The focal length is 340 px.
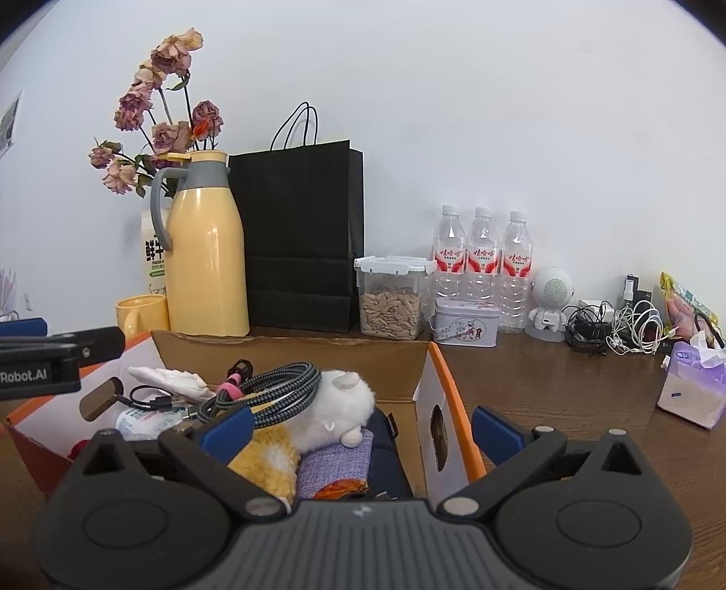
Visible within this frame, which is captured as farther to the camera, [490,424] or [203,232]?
[203,232]

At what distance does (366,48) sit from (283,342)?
625 mm

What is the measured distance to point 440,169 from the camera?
57.6 cm

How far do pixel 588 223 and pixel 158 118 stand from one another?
1053 mm

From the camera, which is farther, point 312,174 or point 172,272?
point 312,174

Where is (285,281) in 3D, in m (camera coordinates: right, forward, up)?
(-0.137, 0.583, 0.083)

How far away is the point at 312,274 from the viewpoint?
56.8 centimetres

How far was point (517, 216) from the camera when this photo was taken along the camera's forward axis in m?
0.544

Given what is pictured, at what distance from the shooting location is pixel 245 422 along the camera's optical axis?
11.8cm

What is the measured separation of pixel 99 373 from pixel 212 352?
0.432 ft

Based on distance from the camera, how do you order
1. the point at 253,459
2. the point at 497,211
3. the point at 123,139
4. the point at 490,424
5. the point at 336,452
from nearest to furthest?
the point at 490,424 < the point at 253,459 < the point at 336,452 < the point at 497,211 < the point at 123,139

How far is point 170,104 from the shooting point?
24.70 inches

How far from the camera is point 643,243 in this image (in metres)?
0.515

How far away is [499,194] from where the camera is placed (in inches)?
22.26

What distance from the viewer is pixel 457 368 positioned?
1.463ft

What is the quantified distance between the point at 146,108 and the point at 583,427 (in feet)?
2.676

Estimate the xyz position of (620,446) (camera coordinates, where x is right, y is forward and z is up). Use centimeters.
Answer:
(7.2, 6.9, -3.3)

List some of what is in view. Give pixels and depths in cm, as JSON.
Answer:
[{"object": "purple cloth", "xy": [334, 468], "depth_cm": 20.4}]
